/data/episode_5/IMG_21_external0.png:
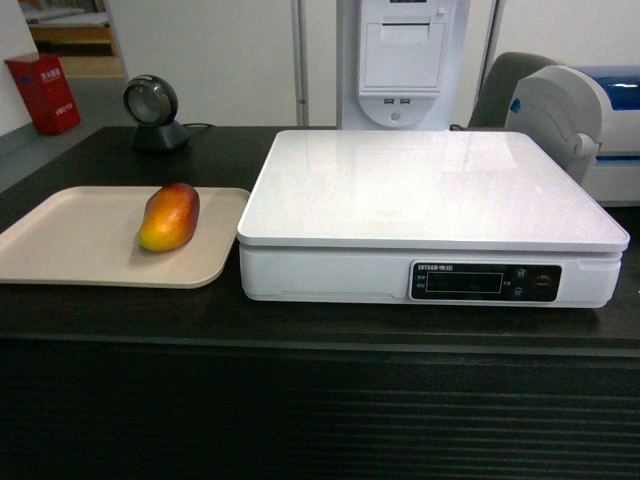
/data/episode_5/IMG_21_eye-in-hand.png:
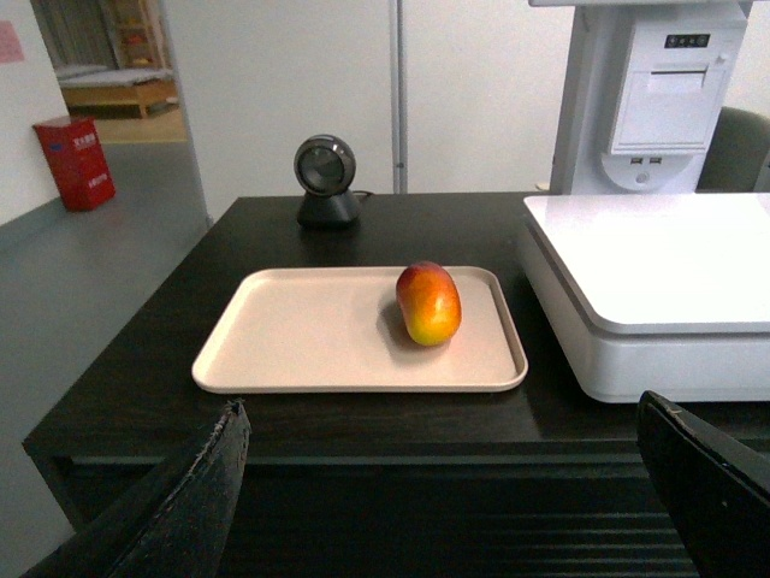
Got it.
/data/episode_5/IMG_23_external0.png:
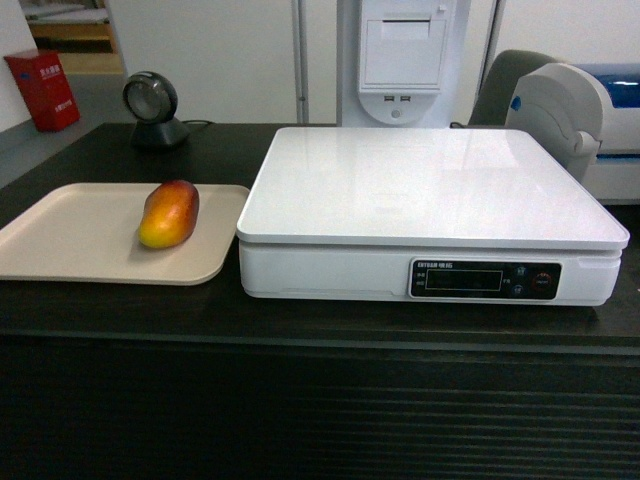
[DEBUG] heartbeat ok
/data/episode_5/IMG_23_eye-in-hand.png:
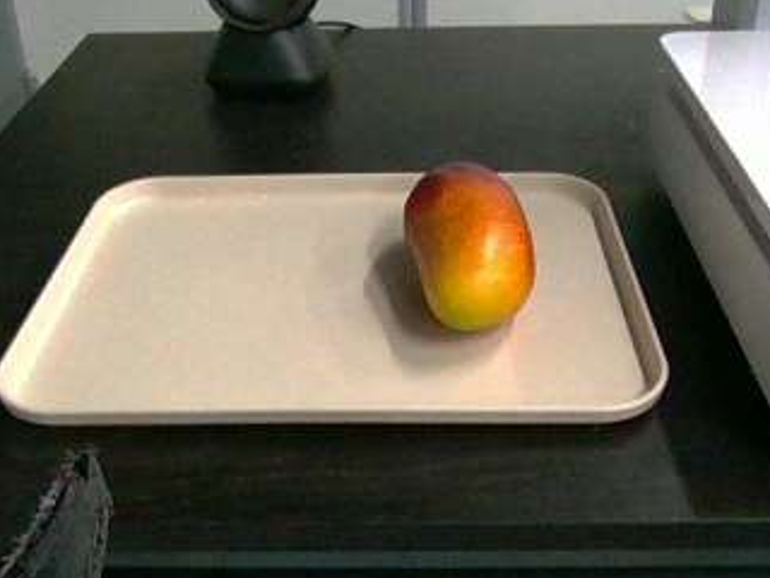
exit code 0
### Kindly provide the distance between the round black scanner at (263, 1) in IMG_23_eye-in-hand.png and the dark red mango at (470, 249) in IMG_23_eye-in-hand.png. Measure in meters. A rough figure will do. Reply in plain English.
roughly 0.36 m

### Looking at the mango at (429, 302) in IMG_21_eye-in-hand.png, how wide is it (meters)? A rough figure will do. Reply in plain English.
0.06 m wide.

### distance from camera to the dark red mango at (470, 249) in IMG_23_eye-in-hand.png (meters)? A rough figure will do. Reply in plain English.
I'd estimate 0.45 m.

